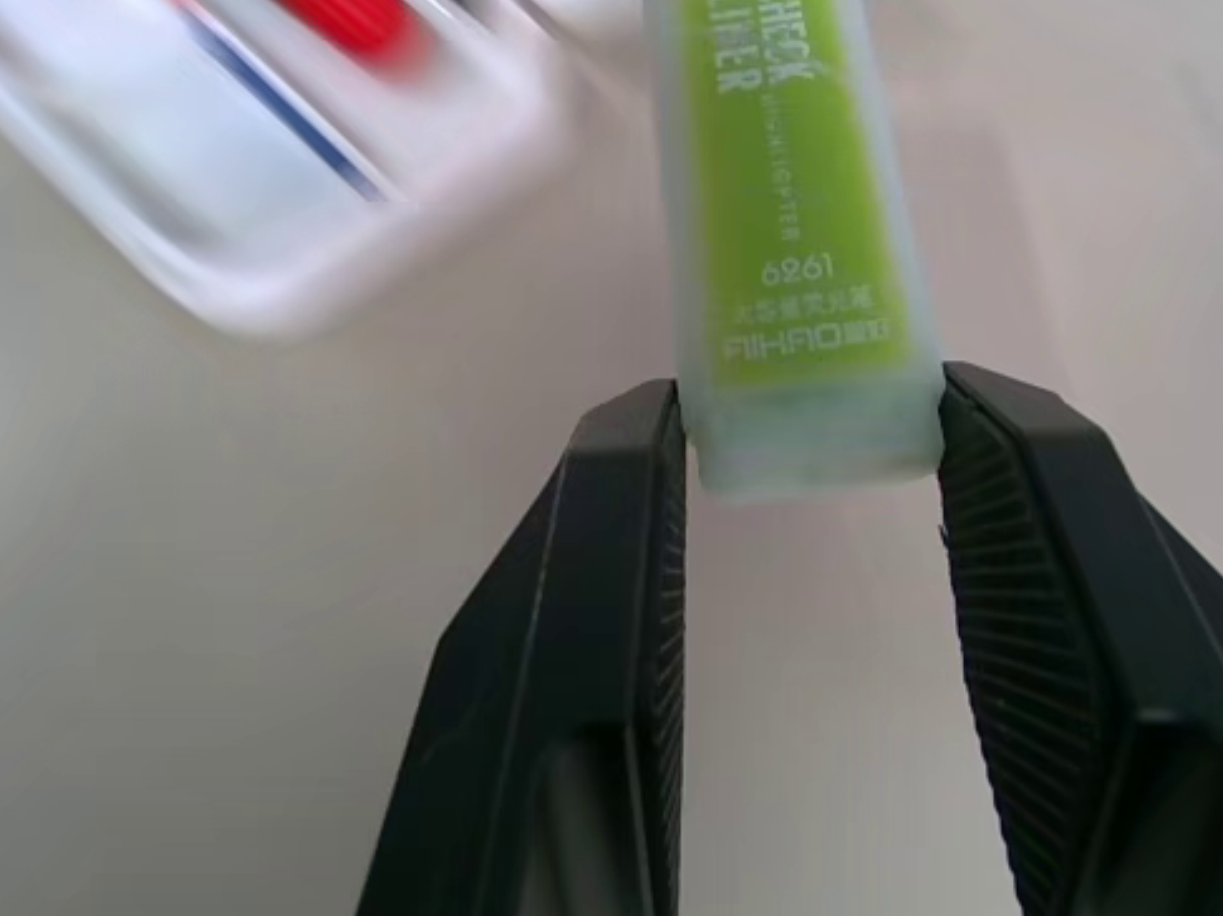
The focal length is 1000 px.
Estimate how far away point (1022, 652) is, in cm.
6.9
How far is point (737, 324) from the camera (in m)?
0.092
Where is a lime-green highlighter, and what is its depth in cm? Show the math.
Location: (777, 119)
Endpoints: (661, 109), (879, 88)
Span in the image = √((879 - 661)² + (109 - 88)²) = 219 px
True span ≈ 2.2 cm
Distance = focal length · true span / span in the image = 1000 · 2.2 / 219 = 10.0 cm
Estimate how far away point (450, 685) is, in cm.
6.1
